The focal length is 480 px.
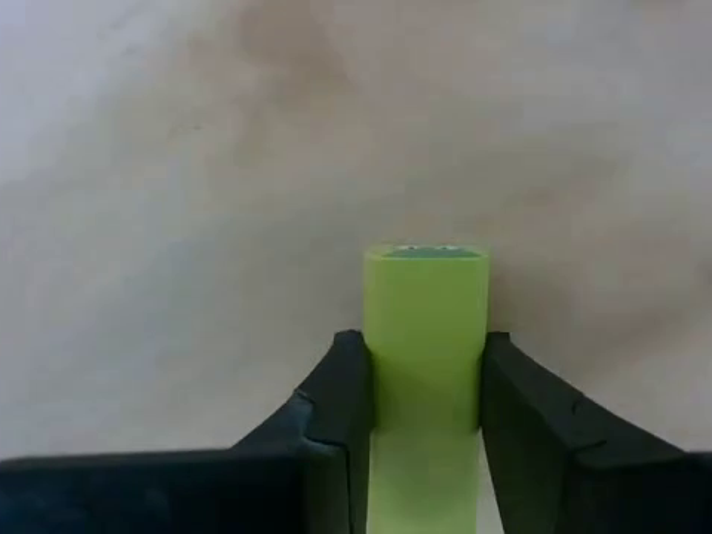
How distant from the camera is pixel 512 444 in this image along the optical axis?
0.256 feet

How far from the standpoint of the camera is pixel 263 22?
10.3cm

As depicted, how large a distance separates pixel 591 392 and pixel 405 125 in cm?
7.8

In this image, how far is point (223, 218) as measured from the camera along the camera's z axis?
11.5 centimetres

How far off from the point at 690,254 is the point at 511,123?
50mm

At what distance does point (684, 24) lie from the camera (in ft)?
0.302

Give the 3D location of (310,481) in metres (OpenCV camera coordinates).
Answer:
(-0.004, 0.019, 0.043)

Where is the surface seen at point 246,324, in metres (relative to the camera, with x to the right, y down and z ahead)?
(-0.027, 0.014, 0.121)

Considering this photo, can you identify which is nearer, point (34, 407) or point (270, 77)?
point (270, 77)

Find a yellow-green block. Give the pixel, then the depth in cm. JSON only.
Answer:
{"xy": [423, 334], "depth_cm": 9.3}

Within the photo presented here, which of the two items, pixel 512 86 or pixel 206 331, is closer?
pixel 512 86

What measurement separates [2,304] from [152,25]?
0.267ft

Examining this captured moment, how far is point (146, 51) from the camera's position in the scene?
10.8cm

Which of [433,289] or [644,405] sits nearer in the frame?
[433,289]

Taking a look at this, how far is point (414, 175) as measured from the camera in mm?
107

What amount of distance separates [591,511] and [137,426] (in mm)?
118

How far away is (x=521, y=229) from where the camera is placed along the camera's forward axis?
4.19 inches

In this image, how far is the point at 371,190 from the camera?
0.357ft
